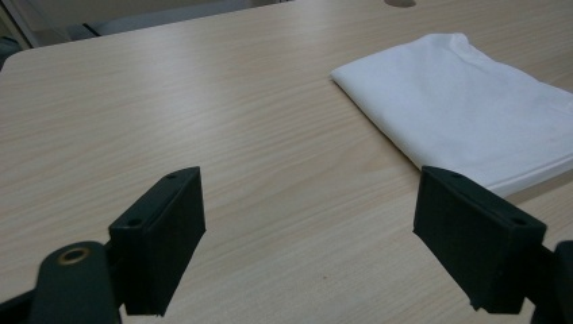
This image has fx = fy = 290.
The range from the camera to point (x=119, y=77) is 321mm.
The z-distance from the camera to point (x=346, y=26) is 404mm.
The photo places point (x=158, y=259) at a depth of 70mm.
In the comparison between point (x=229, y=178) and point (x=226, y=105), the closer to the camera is point (x=229, y=178).
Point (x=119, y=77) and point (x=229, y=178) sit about 203mm from each other.
